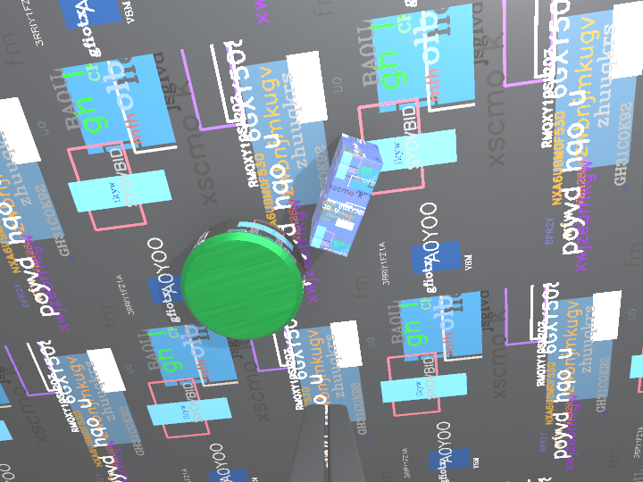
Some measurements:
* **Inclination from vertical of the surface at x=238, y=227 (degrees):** 0
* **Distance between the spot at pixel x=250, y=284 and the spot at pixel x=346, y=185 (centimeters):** 9.9
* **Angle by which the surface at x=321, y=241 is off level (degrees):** 0
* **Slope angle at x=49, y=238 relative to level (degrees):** 0
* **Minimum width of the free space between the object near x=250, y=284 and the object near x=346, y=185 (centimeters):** 2.0
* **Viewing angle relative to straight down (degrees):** 24
